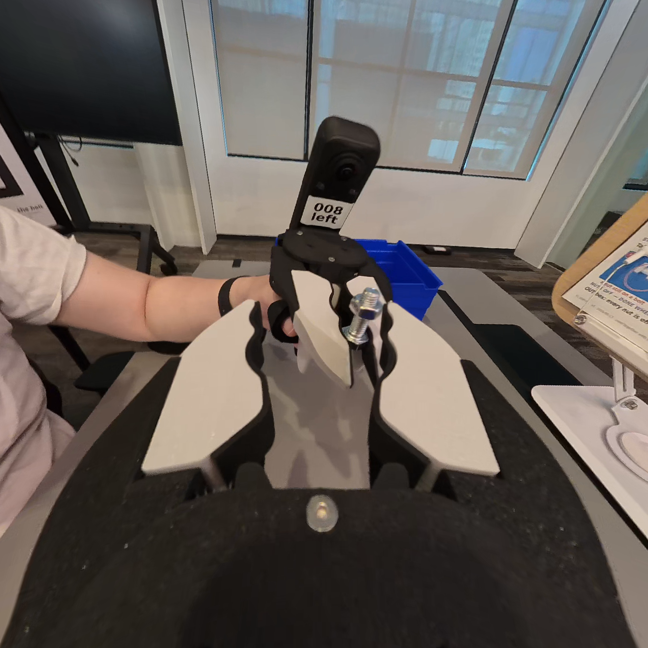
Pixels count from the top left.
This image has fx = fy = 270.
Which of the spot at pixel 338,443 and the spot at pixel 240,643 is at the front, depth-wise? Tell me briefly.
=> The spot at pixel 240,643, by the look of it.
Which of the spot at pixel 539,177 and the spot at pixel 607,110 is at the front, depth-wise? Tell me briefly.
=> The spot at pixel 607,110, by the look of it.
Depth of the spot at pixel 459,106 from the viewer, in cm? Tell me briefly.
=> It's about 243 centimetres away.
Let me know the depth of the spot at pixel 617,15. Answer in cm. Tell me briefly.
=> Around 210 centimetres.
How far is the spot at pixel 617,15 away from the spot at pixel 459,106, in cm? Tell me briefly.
=> The distance is about 118 centimetres.
